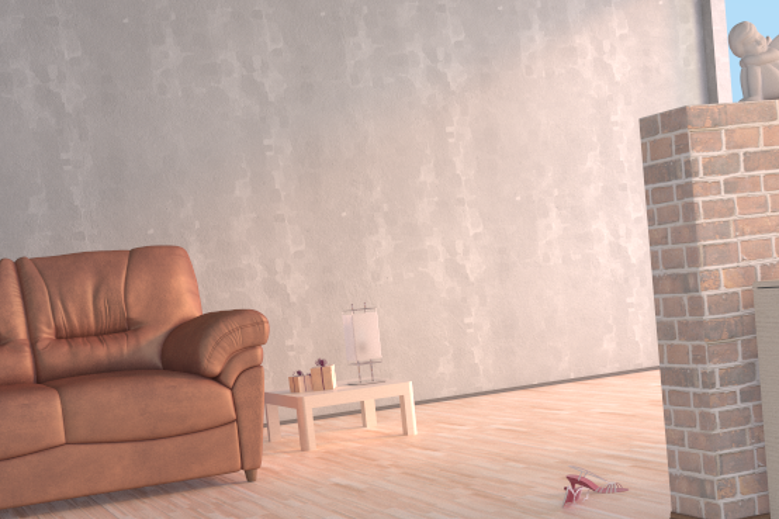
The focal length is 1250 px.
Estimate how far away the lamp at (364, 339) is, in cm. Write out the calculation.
Endpoints: (365, 306), (371, 382)
Actual size ≈ 34.9 cm
Size in the image = √((371 - 365)² + (382 - 306)²) = 76 px
Distance = focal length · actual size / size in the image = 1250 · 34.9 / 76 = 574.0 cm
